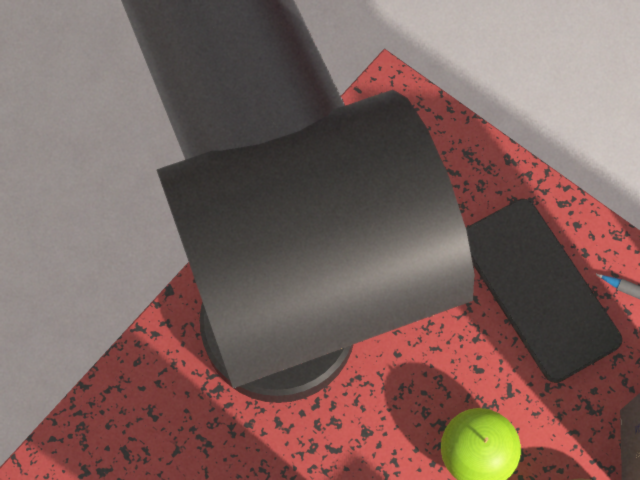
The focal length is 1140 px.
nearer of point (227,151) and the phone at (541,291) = Point (227,151)
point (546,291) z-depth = 0.975 metres
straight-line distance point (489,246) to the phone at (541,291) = 0.059 metres
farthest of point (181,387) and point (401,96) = Point (181,387)
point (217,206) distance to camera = 0.445 metres
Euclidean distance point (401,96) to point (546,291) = 0.534 metres
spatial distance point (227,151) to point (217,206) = 0.037 metres
